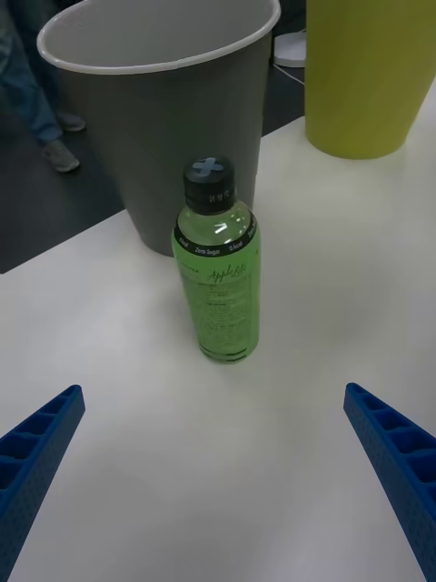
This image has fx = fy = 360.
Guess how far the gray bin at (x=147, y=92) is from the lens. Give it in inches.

~10.3 in.

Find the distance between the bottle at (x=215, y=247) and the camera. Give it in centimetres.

~22.4 cm.

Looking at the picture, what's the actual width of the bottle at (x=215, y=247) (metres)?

~0.057 m.

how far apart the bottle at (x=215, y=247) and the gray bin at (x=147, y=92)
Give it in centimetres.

~13.5 cm.

